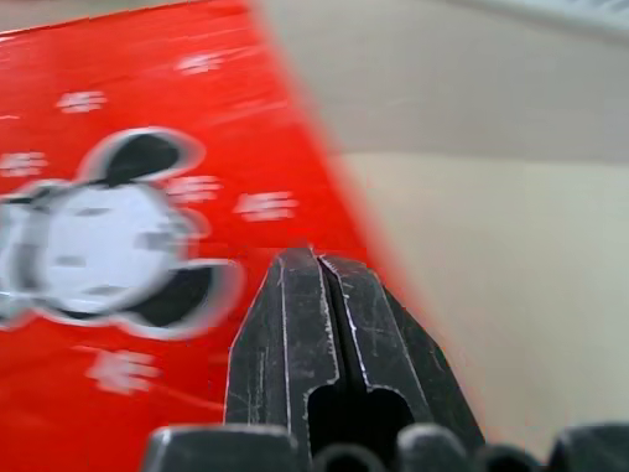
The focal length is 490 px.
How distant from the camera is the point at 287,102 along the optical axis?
0.155 meters

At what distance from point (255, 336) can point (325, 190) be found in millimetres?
71

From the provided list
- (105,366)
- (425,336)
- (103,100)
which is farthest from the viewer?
(103,100)

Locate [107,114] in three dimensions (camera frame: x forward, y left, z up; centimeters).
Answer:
(14.3, 6.2, 3.6)

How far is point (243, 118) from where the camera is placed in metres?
0.146

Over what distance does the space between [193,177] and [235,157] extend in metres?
0.013

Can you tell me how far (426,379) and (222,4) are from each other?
0.167m

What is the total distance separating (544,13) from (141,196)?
0.206m

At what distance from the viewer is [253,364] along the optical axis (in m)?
0.068

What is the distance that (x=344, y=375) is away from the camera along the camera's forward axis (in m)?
0.065

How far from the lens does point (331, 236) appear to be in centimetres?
12.8

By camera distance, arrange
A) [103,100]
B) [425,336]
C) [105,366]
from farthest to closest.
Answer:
[103,100] > [105,366] > [425,336]

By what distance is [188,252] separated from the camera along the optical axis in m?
0.119

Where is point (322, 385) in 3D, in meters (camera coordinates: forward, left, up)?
(0.062, -0.001, -0.019)

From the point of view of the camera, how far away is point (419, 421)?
0.195ft

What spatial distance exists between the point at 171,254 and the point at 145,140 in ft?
0.130

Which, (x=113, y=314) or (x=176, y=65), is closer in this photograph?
(x=113, y=314)

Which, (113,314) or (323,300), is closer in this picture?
(323,300)

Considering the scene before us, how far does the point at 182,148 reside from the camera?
0.448 feet

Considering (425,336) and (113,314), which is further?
(113,314)

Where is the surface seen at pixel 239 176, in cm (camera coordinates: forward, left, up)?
(13.3, 2.0, 1.6)

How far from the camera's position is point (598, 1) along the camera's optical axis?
0.224 m

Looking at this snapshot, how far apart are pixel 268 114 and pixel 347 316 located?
0.091 metres
